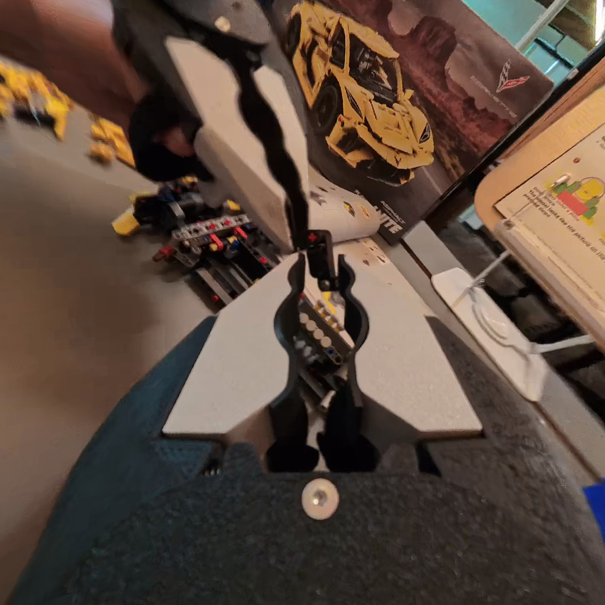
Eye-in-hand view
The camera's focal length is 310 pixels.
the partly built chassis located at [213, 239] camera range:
241 mm.
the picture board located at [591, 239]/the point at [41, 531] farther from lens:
The picture board located at [591, 239].
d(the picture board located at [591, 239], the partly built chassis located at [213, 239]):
422 mm.
